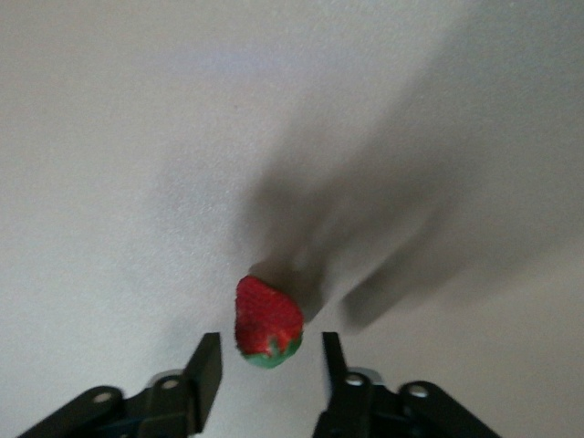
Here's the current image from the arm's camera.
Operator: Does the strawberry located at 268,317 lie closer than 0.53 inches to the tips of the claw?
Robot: Nope
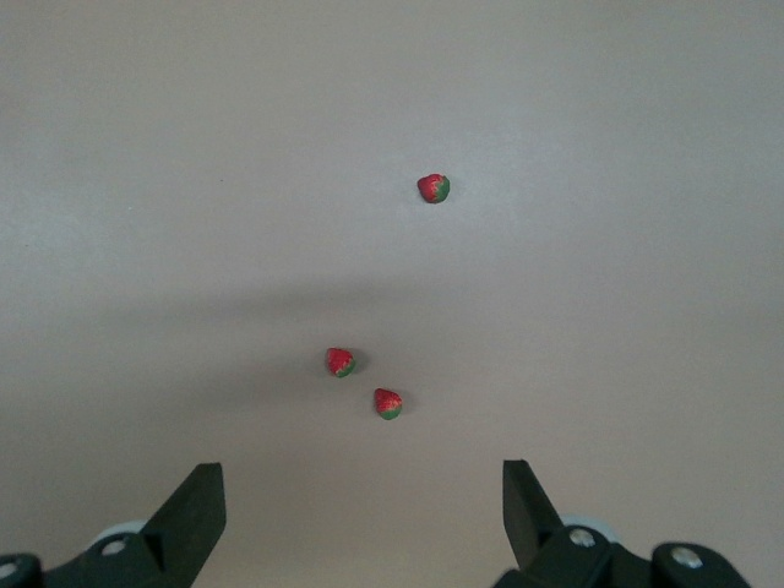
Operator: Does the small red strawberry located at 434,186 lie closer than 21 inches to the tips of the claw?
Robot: Yep
